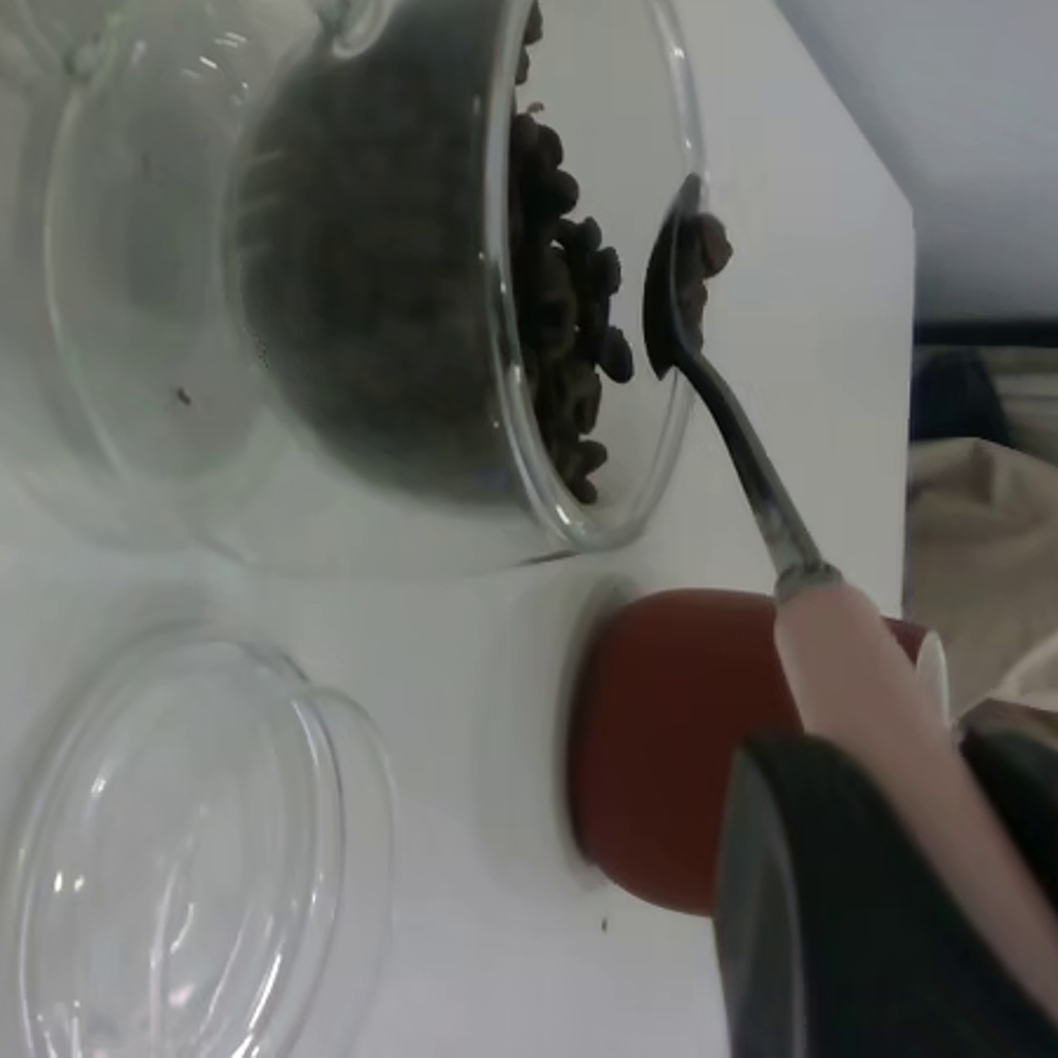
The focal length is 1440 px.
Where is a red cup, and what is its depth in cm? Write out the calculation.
Location: (682, 680)
Edges: (605, 871), (742, 593)
Span in the image = sqrt((742 - 605)^2 + (871 - 593)^2) = 310 px
True span ≈ 8.6 cm
Depth = focal length * true span / span in the image = 1440 * 8.6 / 310 = 39.9 cm
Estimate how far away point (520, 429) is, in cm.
17.3
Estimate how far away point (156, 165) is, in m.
0.232
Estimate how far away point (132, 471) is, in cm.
23.2
